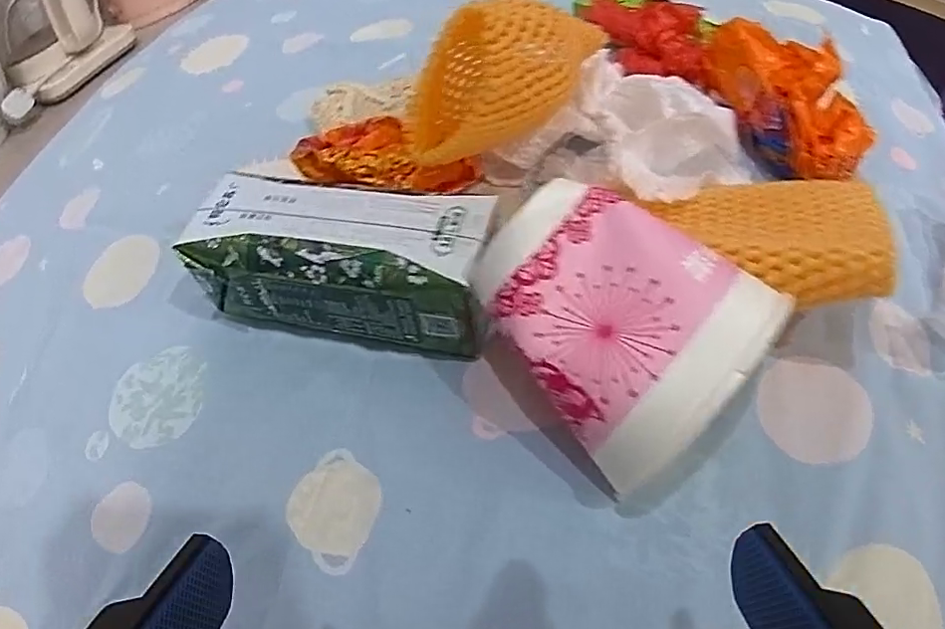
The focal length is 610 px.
If this photo were printed as a transparency, would the pink paper cup appear on the left or right when viewed face-down? Answer in JSON.
Answer:
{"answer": "left"}
For the shortest reach from an image edge to the pink paper cup, should the arm enter from the right or left edge? Answer in JSON.
Answer:
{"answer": "right"}
